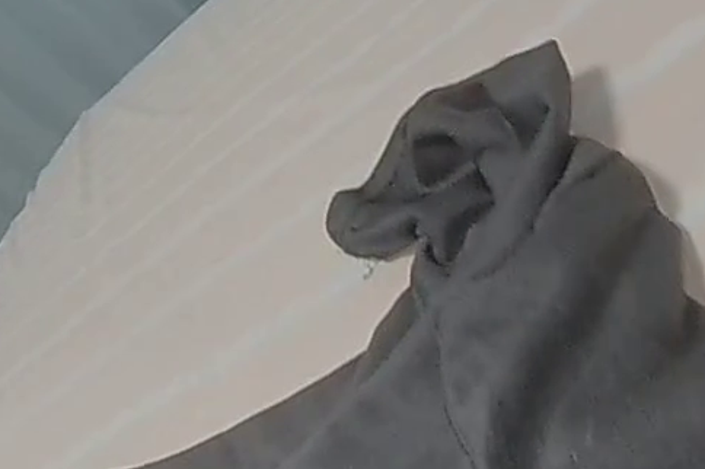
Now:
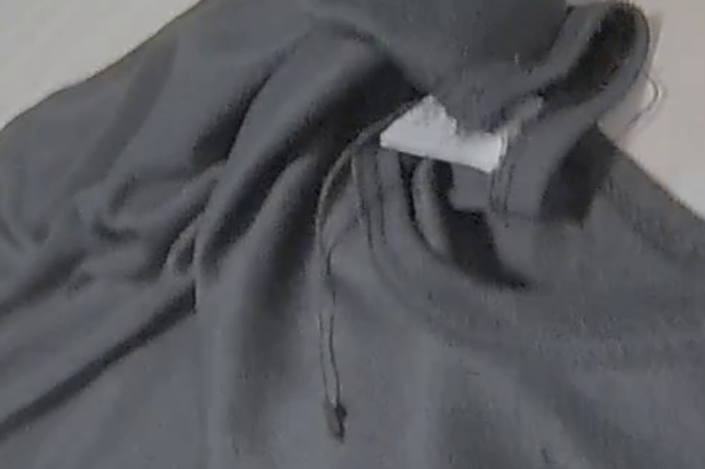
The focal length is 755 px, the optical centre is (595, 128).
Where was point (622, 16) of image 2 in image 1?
out of view
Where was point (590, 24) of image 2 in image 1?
out of view
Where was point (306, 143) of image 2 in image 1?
out of view
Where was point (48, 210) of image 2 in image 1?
out of view
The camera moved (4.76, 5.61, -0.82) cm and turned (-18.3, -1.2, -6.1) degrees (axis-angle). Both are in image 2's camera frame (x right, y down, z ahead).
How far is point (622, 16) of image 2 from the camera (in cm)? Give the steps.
Match in image 1: out of view, so can't triangulate
Estimated depth ≈ 15.3 cm
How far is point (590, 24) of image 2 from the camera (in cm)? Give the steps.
Match in image 1: out of view, so can't triangulate
Estimated depth ≈ 15.1 cm
